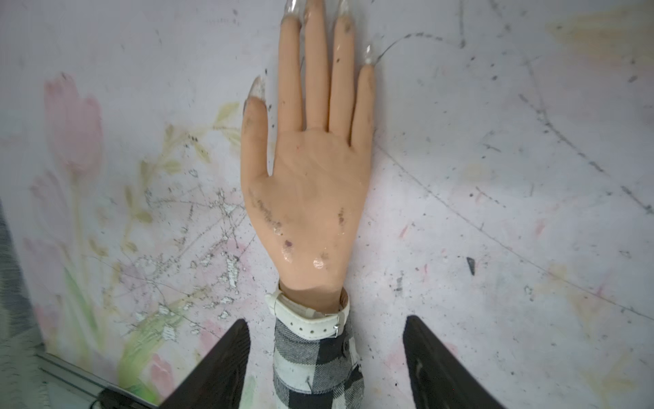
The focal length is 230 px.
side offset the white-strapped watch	left 0.7 centimetres
